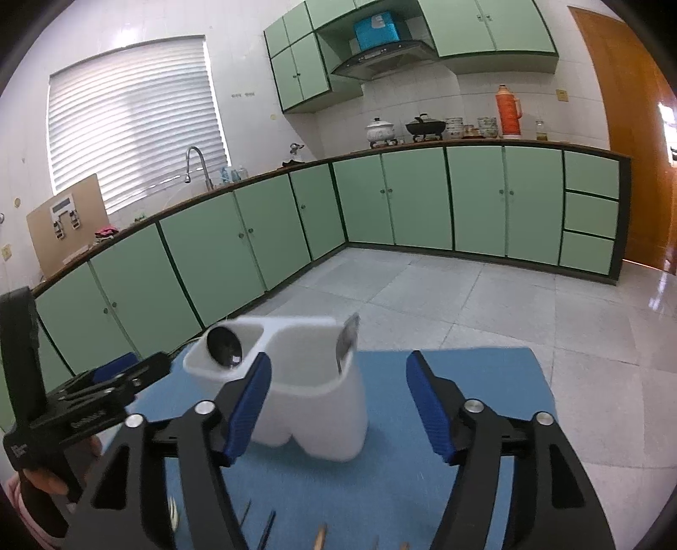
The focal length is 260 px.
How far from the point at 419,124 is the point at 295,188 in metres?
0.979

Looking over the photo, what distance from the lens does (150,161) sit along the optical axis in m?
1.328

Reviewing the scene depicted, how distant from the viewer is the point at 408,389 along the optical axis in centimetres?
27.6

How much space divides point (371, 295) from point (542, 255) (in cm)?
110.0

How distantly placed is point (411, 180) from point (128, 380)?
175.5cm

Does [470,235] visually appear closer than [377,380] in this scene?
No

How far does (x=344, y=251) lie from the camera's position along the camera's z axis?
2.204 metres

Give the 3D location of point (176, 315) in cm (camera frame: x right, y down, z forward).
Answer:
(-90.9, 15.2, 124.7)

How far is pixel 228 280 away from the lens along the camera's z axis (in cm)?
145.8

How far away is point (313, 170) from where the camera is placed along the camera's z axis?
1815mm

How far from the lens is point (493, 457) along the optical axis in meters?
0.049

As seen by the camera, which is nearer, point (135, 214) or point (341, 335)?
point (341, 335)

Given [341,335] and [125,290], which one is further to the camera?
[125,290]

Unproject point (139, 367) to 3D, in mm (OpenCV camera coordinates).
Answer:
(-141, 56, 139)

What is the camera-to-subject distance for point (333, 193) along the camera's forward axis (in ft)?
6.624

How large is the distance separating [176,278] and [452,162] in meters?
1.723

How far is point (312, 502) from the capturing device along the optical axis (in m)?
0.175

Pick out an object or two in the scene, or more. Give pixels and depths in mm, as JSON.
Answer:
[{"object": "metal utensil", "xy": [348, 342], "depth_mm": 178}]
